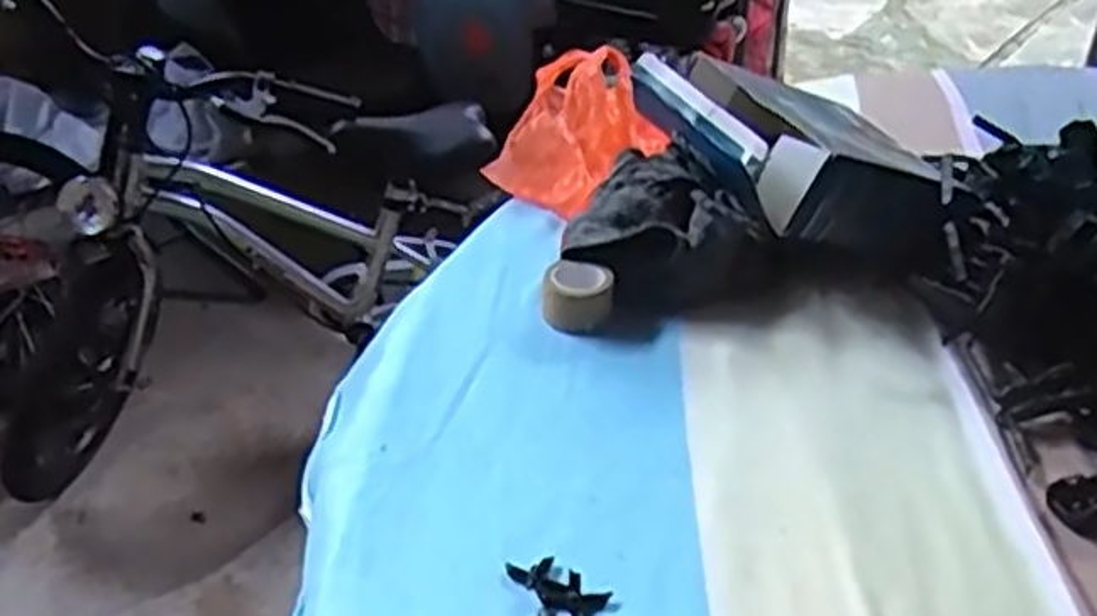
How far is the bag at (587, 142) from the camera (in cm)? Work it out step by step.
Opposite edges: (481, 174), (630, 66)
True size ≈ 12.5 cm
Size in the image = sqrt((630 - 481)^2 + (174 - 66)^2) = 184 px
Focal length ≈ 1070 px
Distance from the camera = focal length * true size / size in the image = 1070 * 12.5 / 184 = 72.7 cm
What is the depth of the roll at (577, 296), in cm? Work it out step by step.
Opposite edges: (540, 295), (613, 295)
True size ≈ 3.9 cm
Size in the image = 613 - 540 = 73 px
Distance from the camera = focal length * true size / size in the image = 1070 * 3.9 / 73 = 57.2 cm
